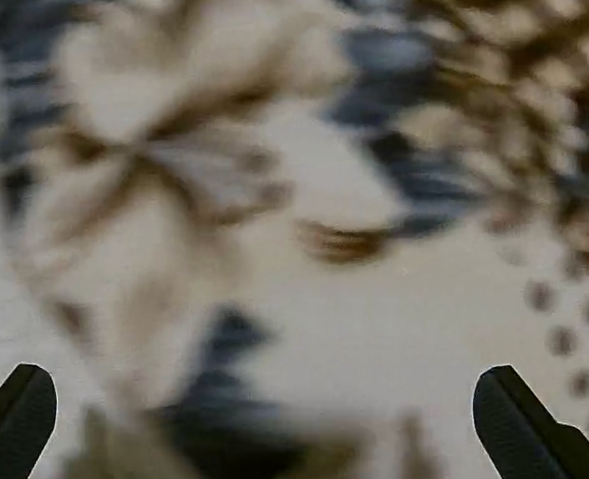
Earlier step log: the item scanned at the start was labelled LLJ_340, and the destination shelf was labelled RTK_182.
How far from the camera would you say the spot at x=231, y=91 is? Tell me briefly.
The depth of the spot at x=231, y=91 is 7 inches.
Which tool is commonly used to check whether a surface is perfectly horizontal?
A spirit level.
The spot at x=74, y=114 is less than 13 inches from camera, true? Yes or no?
Yes.
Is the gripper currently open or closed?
It is open.
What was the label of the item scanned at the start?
The item scanned at the start was labelled LLJ_340.
Depth estimate for the point at x=182, y=124, please. Answer in a sentence.
The point at x=182, y=124 has a depth from the camera of 7 inches.
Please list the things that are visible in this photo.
The photo shows a blurry cream surface with a floral pattern in brown and dark blue, a pale area at the left, and two dark gripper fingertips.
So how far is the spot at x=271, y=261 from the point at x=182, y=124? Answer in a sentence.
The distance separating the spot at x=271, y=261 and the point at x=182, y=124 is roughly 2 inches.
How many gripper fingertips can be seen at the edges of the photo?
Two gripper fingertips can be seen.
